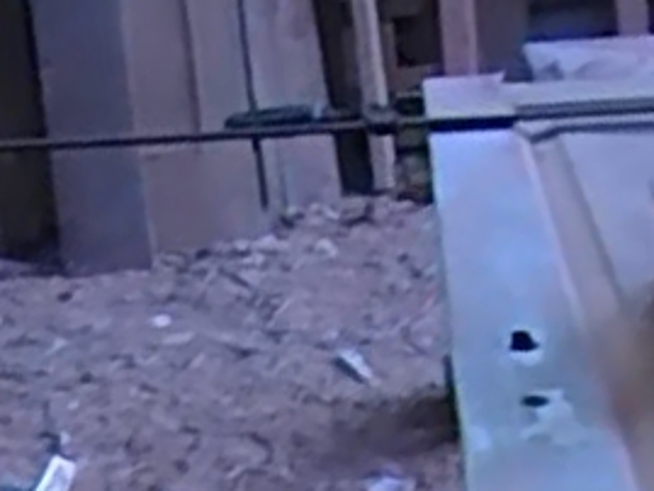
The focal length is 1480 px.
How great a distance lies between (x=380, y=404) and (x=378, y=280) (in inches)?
21.21

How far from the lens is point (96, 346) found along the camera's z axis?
2863 mm

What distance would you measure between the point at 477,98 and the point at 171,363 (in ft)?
4.318

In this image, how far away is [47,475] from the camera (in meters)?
2.352

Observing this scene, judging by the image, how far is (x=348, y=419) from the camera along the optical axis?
2.515 m

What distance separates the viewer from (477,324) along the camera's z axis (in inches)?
41.82

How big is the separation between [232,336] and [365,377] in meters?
0.363

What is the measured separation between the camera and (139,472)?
234.5cm

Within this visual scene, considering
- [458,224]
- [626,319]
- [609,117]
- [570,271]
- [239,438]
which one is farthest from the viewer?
[239,438]

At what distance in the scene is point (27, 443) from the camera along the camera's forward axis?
2.517 m

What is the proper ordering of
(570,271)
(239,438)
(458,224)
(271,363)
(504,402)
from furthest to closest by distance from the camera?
(271,363) → (239,438) → (458,224) → (570,271) → (504,402)

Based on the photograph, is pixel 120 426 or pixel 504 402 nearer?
pixel 504 402

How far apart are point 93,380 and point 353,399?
52.7 centimetres

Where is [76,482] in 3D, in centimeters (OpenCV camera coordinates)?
(-38.8, 36.8, 230.4)

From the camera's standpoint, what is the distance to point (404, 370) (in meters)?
2.537

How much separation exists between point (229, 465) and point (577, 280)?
1.265 m

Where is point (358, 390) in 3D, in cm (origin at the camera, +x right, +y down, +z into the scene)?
(5.4, 24.9, 254.4)

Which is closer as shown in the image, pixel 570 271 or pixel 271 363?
pixel 570 271

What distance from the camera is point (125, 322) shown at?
2915 mm

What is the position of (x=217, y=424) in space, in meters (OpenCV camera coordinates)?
(-0.182, 0.298, 2.467)

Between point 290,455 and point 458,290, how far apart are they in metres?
1.306

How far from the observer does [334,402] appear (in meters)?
2.542

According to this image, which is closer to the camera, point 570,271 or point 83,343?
point 570,271
